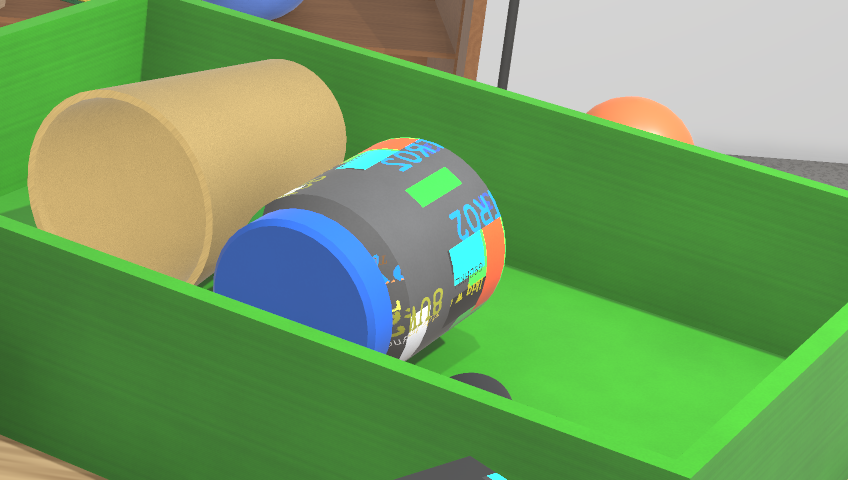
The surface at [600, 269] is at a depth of 0.889 meters.
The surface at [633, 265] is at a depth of 0.881 meters.
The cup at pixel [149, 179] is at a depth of 0.878 meters.
